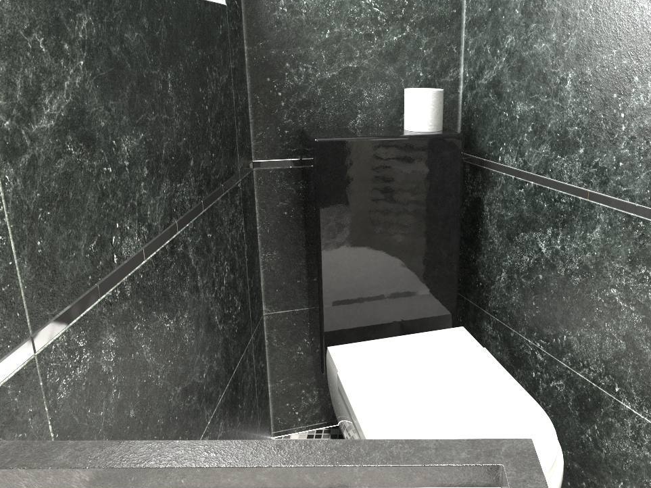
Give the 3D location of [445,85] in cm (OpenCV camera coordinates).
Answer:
(42, -56, 204)

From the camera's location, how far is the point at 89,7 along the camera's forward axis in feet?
3.19

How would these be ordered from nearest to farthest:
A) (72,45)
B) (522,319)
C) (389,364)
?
(72,45), (389,364), (522,319)

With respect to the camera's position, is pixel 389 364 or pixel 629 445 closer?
pixel 629 445

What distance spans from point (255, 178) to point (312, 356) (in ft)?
2.33

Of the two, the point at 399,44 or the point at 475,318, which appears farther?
the point at 475,318

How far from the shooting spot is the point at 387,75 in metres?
1.99

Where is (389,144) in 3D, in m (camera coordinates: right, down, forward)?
(0.20, -0.31, 1.82)

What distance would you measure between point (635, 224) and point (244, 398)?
127 centimetres

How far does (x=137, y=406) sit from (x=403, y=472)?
713mm

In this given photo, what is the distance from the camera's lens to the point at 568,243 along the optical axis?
164 centimetres

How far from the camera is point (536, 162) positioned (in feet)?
5.65

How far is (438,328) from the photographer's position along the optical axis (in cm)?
206

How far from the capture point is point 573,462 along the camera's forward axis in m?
1.74

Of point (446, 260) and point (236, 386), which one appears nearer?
point (236, 386)

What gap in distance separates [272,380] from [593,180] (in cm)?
137

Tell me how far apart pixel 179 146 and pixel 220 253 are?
15.2 inches

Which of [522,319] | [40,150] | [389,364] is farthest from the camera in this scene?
[522,319]

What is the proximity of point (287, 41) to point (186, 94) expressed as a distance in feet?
2.05

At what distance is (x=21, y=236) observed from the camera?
0.82 metres

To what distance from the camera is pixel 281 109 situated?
1.97 metres

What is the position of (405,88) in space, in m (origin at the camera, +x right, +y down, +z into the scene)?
(0.28, -0.54, 2.02)

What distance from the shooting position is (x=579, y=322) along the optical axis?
164cm
